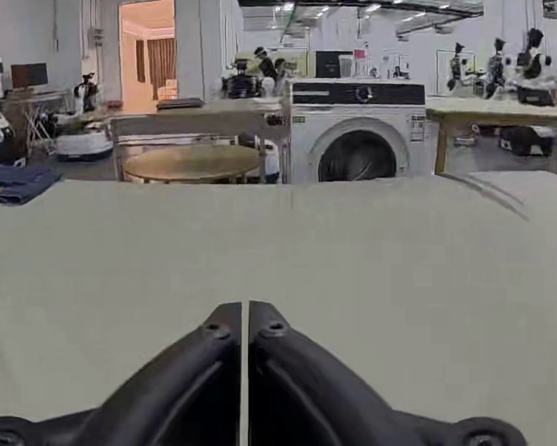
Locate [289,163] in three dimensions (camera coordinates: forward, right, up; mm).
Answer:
(1434, 46, 250)

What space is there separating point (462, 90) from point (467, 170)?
3550 mm

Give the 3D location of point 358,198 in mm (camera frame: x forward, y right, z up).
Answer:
(859, 204, 57)

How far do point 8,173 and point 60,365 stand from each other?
0.831 m

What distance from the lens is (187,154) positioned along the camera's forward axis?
1.911m

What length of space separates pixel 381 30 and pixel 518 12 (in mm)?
3409

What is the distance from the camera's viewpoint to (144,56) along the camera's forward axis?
5865 millimetres

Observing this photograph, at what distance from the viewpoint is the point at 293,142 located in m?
1.365

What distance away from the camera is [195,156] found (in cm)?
184.7

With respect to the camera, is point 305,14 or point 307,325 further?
point 305,14

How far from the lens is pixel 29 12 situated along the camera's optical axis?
12.838 feet

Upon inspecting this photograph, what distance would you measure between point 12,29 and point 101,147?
2973 mm

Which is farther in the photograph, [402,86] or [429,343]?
[402,86]

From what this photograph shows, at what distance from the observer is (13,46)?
3.744 meters

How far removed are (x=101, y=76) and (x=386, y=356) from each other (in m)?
6.799

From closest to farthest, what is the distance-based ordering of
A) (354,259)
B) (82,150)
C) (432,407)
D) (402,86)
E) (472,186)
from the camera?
(432,407) → (354,259) → (472,186) → (402,86) → (82,150)

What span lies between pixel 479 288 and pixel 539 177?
2.545 feet

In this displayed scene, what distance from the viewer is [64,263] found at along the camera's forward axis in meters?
0.514

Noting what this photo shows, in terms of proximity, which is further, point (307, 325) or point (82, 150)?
point (82, 150)

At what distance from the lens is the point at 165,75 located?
6.121 metres

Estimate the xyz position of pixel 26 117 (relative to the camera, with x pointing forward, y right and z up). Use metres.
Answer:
(3.436, -3.232, 1.223)

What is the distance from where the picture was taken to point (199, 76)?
18.920 feet

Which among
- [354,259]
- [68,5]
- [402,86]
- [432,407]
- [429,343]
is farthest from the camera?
[68,5]
